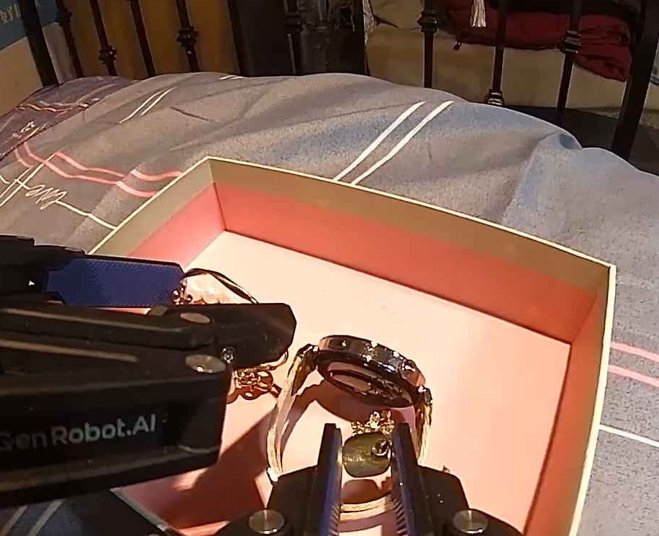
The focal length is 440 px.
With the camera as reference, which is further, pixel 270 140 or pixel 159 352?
pixel 270 140

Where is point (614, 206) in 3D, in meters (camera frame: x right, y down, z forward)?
(0.176, -0.044, 0.235)

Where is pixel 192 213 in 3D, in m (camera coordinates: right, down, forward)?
(-0.071, -0.029, 0.221)

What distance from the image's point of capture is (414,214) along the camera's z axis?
0.180 meters

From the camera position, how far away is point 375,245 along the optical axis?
201mm

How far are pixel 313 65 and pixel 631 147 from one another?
59.04 inches

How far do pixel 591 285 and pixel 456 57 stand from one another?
1051 millimetres

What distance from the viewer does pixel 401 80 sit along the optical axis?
109.7cm

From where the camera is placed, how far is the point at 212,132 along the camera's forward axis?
0.342m

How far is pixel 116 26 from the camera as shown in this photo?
0.760m

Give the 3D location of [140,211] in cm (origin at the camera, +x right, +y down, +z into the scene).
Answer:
(-8.6, -2.7, 18.8)

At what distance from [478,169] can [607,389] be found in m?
0.163

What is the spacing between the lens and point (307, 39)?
5.845 ft

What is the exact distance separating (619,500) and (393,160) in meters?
0.236

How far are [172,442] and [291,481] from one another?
0.110 feet

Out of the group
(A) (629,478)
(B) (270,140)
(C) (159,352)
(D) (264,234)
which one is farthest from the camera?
(B) (270,140)

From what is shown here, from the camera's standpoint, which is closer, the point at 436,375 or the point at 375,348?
the point at 375,348

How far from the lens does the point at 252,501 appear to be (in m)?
0.138

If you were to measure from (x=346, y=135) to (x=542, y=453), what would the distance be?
0.748 ft

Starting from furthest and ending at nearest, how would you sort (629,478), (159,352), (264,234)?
(264,234)
(629,478)
(159,352)

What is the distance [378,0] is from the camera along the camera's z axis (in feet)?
3.810

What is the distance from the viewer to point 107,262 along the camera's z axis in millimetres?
143

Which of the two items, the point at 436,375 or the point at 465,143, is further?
the point at 465,143
